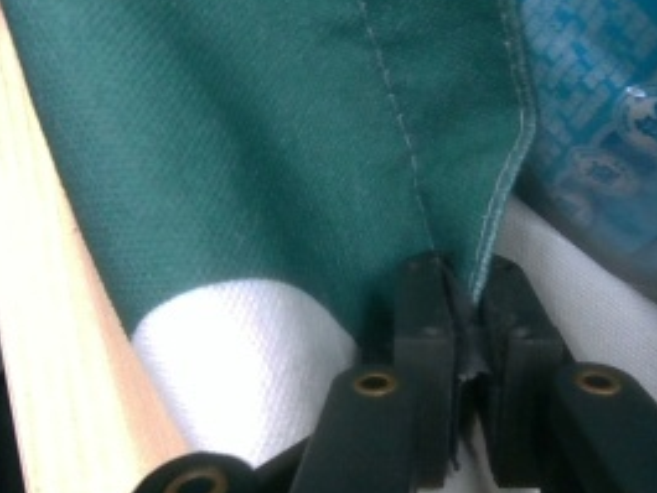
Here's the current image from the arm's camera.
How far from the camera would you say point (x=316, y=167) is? 100 mm.
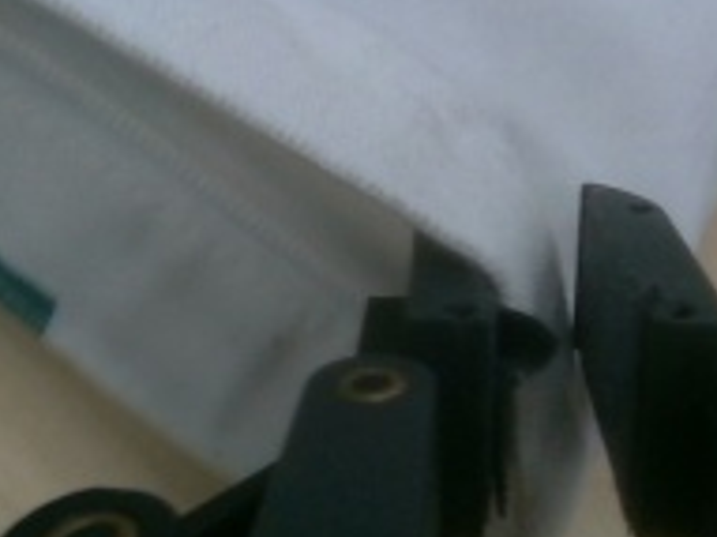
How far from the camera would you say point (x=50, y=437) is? 120 mm.
